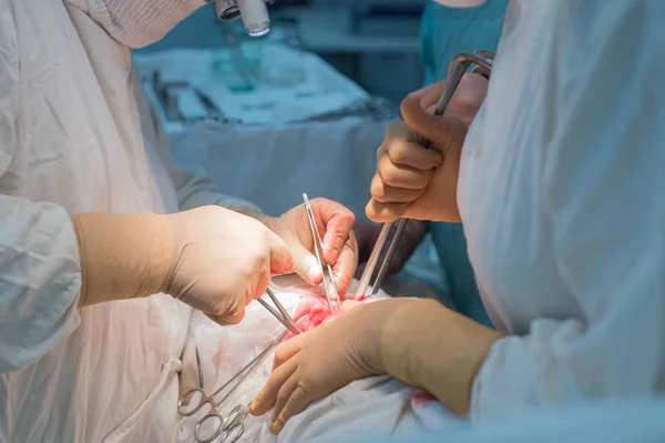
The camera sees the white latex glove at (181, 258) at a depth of 87.4 cm.
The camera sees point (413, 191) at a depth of 92.1 cm.
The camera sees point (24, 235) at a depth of 78.1 cm.
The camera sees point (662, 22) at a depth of 66.9 cm.
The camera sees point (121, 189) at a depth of 93.9 cm.
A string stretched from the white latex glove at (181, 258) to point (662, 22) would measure 42.2 cm.
